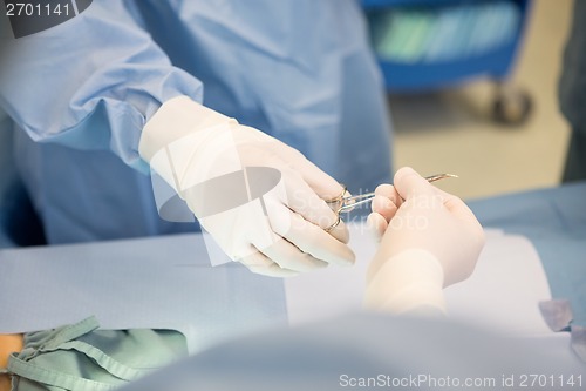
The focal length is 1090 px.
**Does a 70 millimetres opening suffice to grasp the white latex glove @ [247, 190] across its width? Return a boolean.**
False

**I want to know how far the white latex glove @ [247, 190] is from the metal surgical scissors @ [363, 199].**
Approximately 113 millimetres

